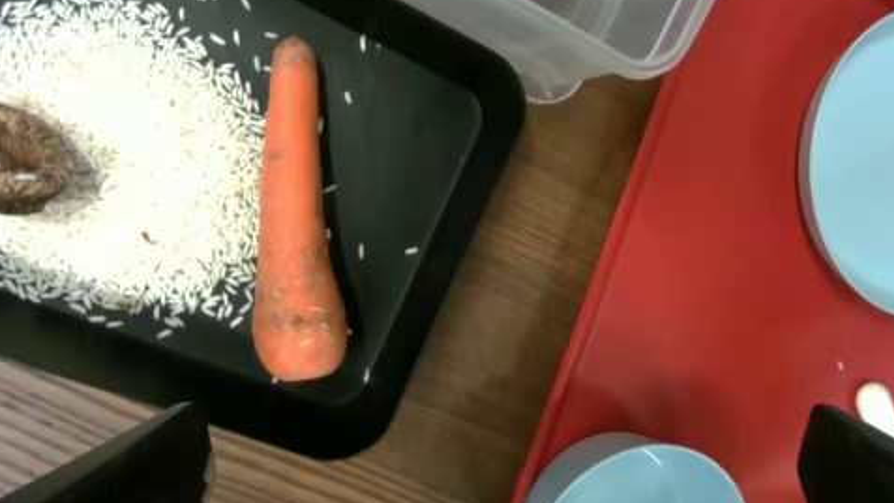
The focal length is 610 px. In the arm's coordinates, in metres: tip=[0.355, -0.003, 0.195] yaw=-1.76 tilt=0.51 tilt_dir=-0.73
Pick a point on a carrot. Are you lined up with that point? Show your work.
Carrot: pixel (298, 323)
Where the gripper would land: (392, 280)
Error right in the image ≈ -0.040 m
Error up in the image ≈ -0.013 m
Image right, in the arm's axes = (cos(yaw), sin(yaw)) = (cos(-1.76), sin(-1.76)) = (-0.188, -0.982)
Image up, in the arm's axes = (-sin(yaw), cos(yaw)) = (0.982, -0.188)
Move = error right × image right + error up × image up = -0.040 × (-0.188, -0.982) + (-0.013) × (0.982, -0.188) = (-0.005, 0.042) m
Goal = tip + move = (0.355, -0.003) + (-0.005, 0.042) = (0.350, 0.039) m
Length of the move = √((-0.005)² + 0.042²) = 0.042 m
Lined up (within 0.02 m)? 0.042 ≥ 0.02, so no
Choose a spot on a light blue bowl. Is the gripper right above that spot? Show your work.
Light blue bowl: pixel (632, 498)
Where the gripper would land: (392, 280)
Error right in the image ≈ 0.128 m
Error up in the image ≈ -0.123 m
Image right, in the arm's axes = (cos(yaw), sin(yaw)) = (cos(-1.76), sin(-1.76)) = (-0.188, -0.982)
Image up, in the arm's axes = (-sin(yaw), cos(yaw)) = (0.982, -0.188)
Move = error right × image right + error up × image up = 0.128 × (-0.188, -0.982) + (-0.123) × (0.982, -0.188) = (-0.145, -0.103) m
Goal = tip + move = (0.355, -0.003) + (-0.145, -0.103) = (0.210, -0.106) m
Length of the move = √((-0.145)² + (-0.103)²) = 0.178 m
Lined up (within 0.02 m)? 0.178 ≥ 0.02, so no
